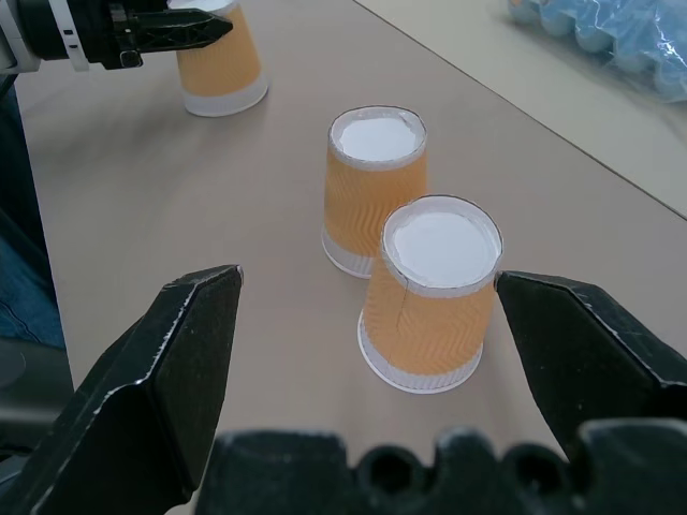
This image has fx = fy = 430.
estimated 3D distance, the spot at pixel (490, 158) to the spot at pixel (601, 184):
84 millimetres
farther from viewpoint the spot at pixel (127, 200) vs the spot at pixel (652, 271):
The spot at pixel (127, 200)
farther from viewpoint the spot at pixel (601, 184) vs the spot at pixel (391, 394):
The spot at pixel (601, 184)
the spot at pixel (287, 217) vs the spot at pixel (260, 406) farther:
The spot at pixel (287, 217)
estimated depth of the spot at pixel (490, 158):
339 millimetres
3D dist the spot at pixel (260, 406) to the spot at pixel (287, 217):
135 millimetres
